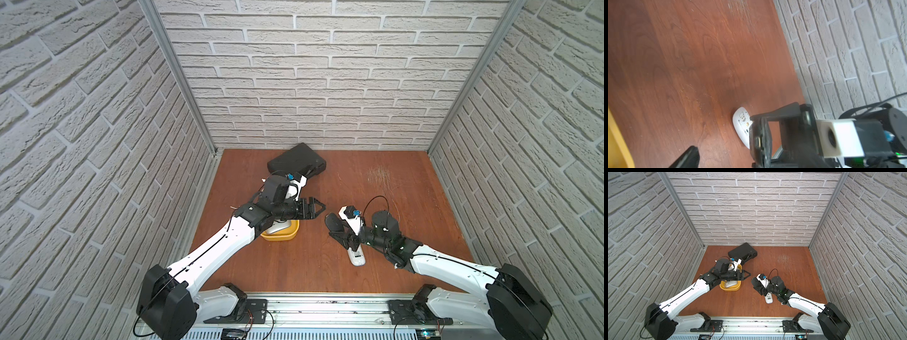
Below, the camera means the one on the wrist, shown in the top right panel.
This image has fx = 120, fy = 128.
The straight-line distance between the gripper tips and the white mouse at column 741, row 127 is 236 mm.
